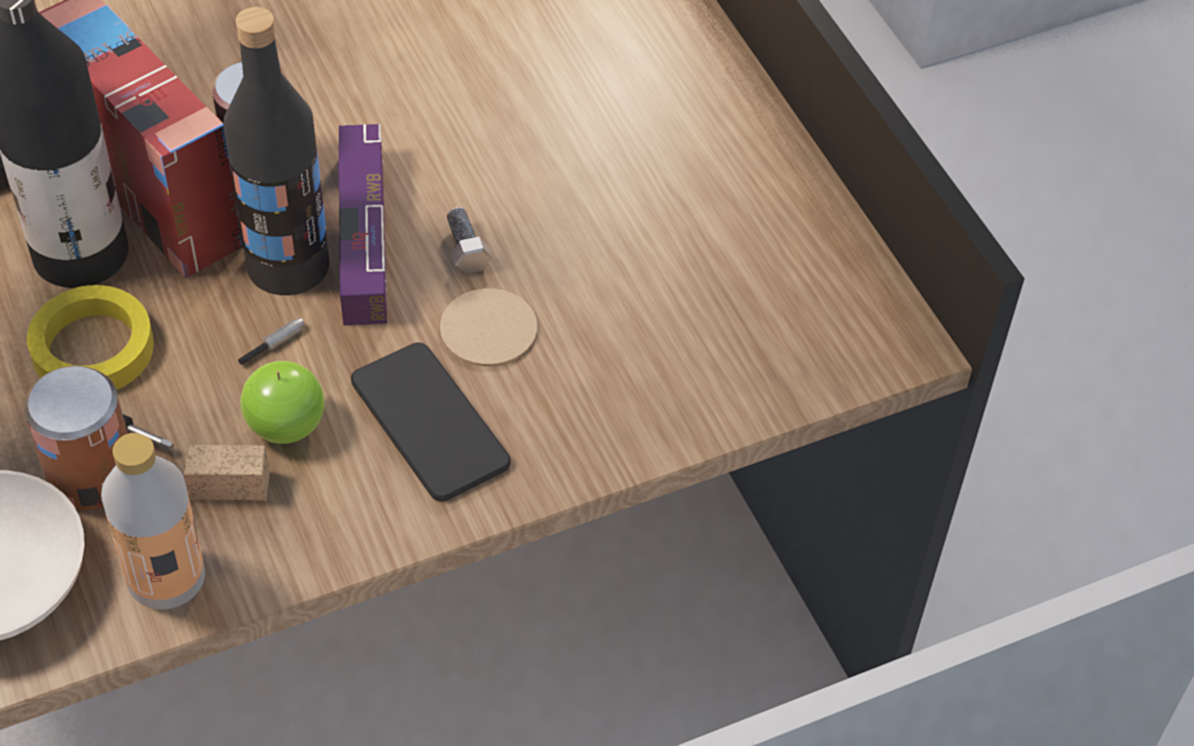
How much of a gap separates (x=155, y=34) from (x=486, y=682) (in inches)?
32.54

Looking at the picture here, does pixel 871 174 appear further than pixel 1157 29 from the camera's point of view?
No

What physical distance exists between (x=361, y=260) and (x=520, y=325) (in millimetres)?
154

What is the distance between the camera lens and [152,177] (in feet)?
5.86

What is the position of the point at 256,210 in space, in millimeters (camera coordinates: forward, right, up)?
(1768, -296, 141)

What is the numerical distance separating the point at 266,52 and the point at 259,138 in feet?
0.27

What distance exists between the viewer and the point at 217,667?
236.3 cm

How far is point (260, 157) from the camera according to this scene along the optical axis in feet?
5.62

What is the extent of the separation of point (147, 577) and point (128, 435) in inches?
5.43

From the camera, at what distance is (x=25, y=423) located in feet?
5.77

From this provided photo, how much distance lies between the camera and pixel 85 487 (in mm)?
1674

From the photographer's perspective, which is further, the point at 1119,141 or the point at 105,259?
the point at 1119,141

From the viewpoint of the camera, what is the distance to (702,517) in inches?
98.85

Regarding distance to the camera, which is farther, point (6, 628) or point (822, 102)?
point (822, 102)

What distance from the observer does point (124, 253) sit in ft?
6.13

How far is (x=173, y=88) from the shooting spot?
1.79 m

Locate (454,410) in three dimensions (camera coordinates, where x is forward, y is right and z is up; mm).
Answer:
(1771, -124, -33)
